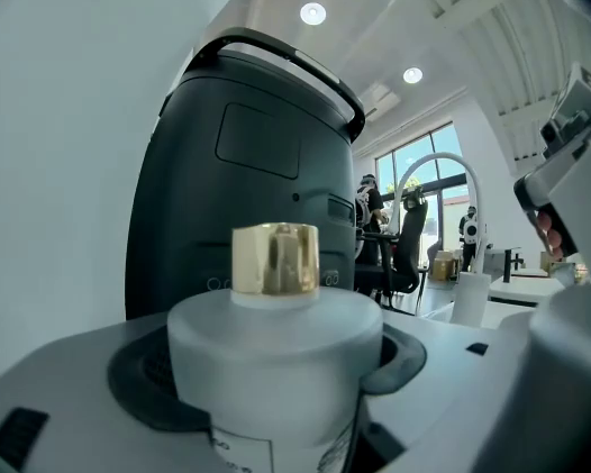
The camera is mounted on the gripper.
Seen from the camera, point <347, 149> lies at a depth of 0.428 meters.
Along the camera's viewing axis, point <414, 164> is 0.332 meters out.
The camera's distance to point <369, 147> comes out to 5.495 meters.
Comparing point <137, 207> with point <335, 137>, the object at greater depth is point <335, 137>.
The z-distance from the camera to point <370, 179> is 2.099 meters.
